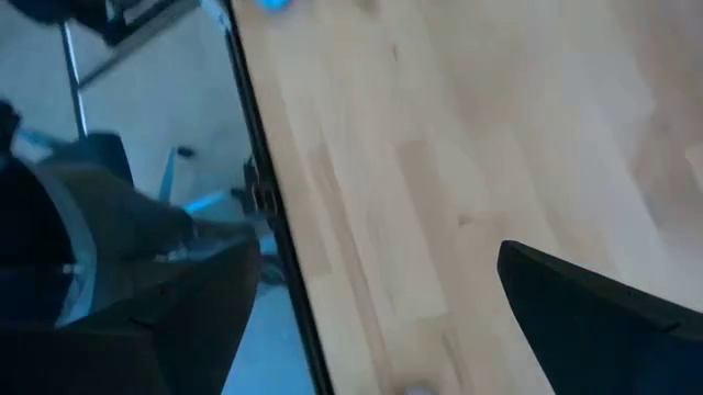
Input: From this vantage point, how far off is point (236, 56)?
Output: Looks like 23.6 inches.
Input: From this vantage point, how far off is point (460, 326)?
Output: Looks like 17.1 inches.
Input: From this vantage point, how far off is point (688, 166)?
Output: Looks like 14.2 inches.
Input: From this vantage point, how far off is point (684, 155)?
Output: Looks like 14.2 inches.
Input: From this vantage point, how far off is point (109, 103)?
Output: Looks like 76.7 inches.
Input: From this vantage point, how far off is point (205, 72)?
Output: Looks like 66.0 inches.
